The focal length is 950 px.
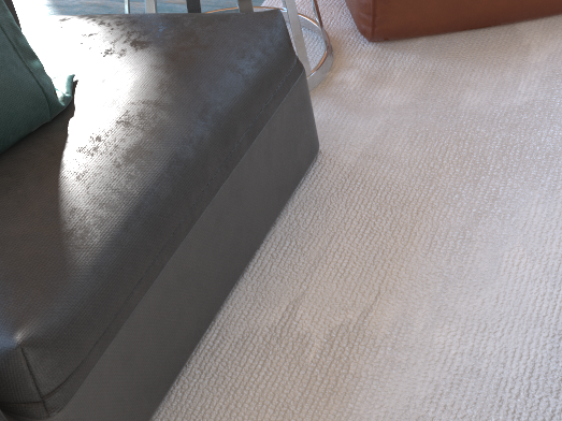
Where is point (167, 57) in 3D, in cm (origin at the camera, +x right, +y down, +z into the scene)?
(-21, -28, 179)

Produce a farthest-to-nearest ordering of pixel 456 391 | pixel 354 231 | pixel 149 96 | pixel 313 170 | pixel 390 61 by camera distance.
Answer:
pixel 390 61
pixel 313 170
pixel 354 231
pixel 149 96
pixel 456 391

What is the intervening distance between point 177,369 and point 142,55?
0.60m

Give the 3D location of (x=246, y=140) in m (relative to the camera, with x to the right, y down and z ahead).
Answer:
(-0.06, -0.13, 1.79)

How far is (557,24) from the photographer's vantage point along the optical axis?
2500mm

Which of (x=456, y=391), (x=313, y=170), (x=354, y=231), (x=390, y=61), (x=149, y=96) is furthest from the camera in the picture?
(x=390, y=61)

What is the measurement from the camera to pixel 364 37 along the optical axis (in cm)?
254

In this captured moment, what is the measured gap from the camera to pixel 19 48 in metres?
1.58

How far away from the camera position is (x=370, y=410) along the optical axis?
1536 mm

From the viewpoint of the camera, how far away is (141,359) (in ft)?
4.96

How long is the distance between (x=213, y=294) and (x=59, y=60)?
544 mm

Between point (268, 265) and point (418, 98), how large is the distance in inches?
26.3

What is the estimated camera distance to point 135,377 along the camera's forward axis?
4.92 ft

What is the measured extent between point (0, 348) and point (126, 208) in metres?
0.32

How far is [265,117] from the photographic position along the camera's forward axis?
186 cm

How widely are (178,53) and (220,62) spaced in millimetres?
81

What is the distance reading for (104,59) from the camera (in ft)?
5.90

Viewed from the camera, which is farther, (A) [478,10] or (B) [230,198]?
(A) [478,10]

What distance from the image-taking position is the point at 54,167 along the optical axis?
152cm

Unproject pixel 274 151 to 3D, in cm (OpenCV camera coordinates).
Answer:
(-1, -12, 191)

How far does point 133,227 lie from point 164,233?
0.07 meters

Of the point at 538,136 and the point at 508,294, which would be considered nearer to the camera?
the point at 508,294

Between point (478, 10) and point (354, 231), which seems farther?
point (478, 10)
